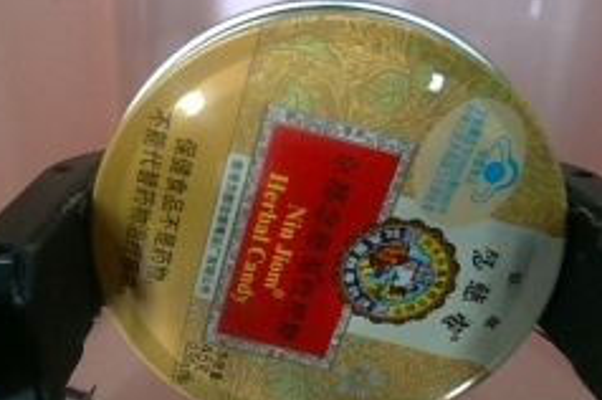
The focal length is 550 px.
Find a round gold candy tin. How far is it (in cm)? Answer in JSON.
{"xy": [330, 203], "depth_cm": 7.7}
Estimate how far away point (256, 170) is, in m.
0.076
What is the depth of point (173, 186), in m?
0.078
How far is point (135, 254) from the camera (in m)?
0.082
